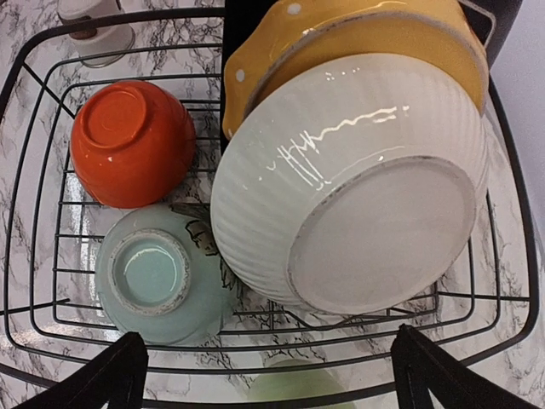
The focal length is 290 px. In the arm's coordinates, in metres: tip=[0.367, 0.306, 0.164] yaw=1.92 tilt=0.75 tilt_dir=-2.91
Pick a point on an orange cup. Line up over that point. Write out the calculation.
Orange cup: at (133, 132)
Where the gripper would land: (249, 311)
Gap right in the image ~ -0.087 m
Gap up in the image ~ 0.122 m
Image right, in the arm's axes = (cos(yaw), sin(yaw)) = (cos(1.92), sin(1.92)) = (-0.342, 0.940)
Image up, in the arm's axes = (-sin(yaw), cos(yaw)) = (-0.940, -0.342)
Move = gap right * image right + gap up * image up = -0.087 * (-0.342, 0.940) + 0.122 * (-0.940, -0.342) = (-0.085, -0.124) m
Target = tip + move = (0.367, 0.306) + (-0.085, -0.124) = (0.282, 0.182) m
Distance to move = sqrt((-0.085)**2 + (-0.124)**2) = 0.150 m
Already lined up (within 0.02 m)? 0.150 >= 0.02, so no
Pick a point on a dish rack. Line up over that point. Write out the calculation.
Dish rack: at (277, 324)
Where the gripper would land: (249, 311)
Gap right in the image ~ 0.024 m
Gap up in the image ~ -0.012 m
Image right, in the arm's axes = (cos(yaw), sin(yaw)) = (cos(1.92), sin(1.92)) = (-0.342, 0.940)
Image up, in the arm's axes = (-sin(yaw), cos(yaw)) = (-0.940, -0.342)
Move = gap right * image right + gap up * image up = 0.024 * (-0.342, 0.940) + (-0.012) * (-0.940, -0.342) = (0.003, 0.027) m
Target = tip + move = (0.367, 0.306) + (0.003, 0.027) = (0.370, 0.333) m
Distance to move = sqrt(0.003**2 + 0.027**2) = 0.027 m
Already lined up (within 0.02 m)? 0.027 >= 0.02, so no
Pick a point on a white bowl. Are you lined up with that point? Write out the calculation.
White bowl: at (349, 189)
Where the gripper would land: (249, 311)
Gap right in the image ~ 0.037 m
Gap up in the image ~ 0.064 m
Image right, in the arm's axes = (cos(yaw), sin(yaw)) = (cos(1.92), sin(1.92)) = (-0.342, 0.940)
Image up, in the arm's axes = (-sin(yaw), cos(yaw)) = (-0.940, -0.342)
Move = gap right * image right + gap up * image up = 0.037 * (-0.342, 0.940) + 0.064 * (-0.940, -0.342) = (-0.073, 0.013) m
Target = tip + move = (0.367, 0.306) + (-0.073, 0.013) = (0.294, 0.319) m
Distance to move = sqrt((-0.073)**2 + 0.013**2) = 0.074 m
Lined up (within 0.02 m)? 0.074 >= 0.02, so no
